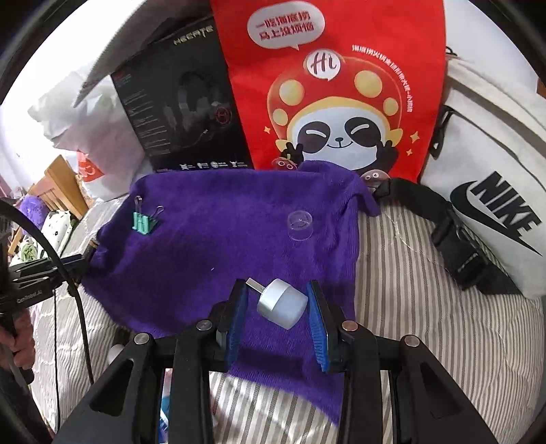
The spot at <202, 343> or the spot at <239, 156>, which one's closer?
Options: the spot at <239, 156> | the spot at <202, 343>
the spot at <202, 343>
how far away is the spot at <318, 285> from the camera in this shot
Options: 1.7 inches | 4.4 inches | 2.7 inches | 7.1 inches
4.4 inches
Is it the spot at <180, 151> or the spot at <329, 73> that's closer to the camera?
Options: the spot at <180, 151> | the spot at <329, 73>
the spot at <329, 73>
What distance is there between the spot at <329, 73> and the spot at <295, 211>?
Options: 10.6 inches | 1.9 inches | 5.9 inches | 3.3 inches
5.9 inches
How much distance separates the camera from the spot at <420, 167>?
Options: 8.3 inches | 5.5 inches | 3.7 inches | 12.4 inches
8.3 inches
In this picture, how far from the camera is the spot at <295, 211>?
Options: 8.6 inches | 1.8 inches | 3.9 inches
8.6 inches
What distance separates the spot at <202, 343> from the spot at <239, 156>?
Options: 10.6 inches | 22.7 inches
10.6 inches
